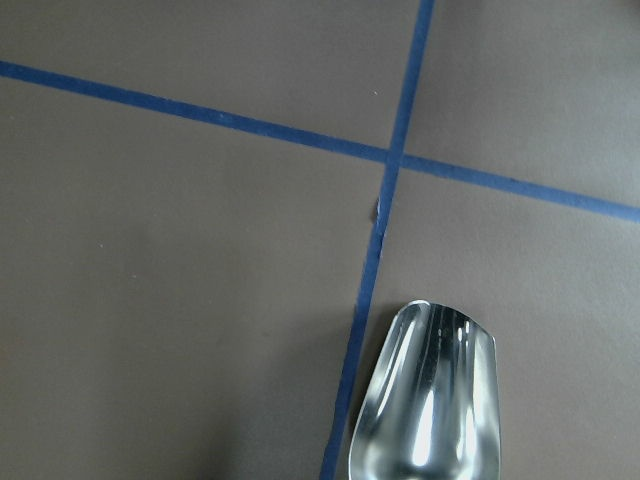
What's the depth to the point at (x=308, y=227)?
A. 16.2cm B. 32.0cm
B
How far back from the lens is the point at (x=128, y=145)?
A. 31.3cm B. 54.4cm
A
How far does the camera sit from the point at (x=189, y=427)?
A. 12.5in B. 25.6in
A
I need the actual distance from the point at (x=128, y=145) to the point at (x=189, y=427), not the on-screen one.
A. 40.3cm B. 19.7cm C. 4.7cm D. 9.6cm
B
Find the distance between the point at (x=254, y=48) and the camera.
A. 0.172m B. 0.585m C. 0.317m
C
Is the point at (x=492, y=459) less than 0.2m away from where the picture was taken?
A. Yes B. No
B
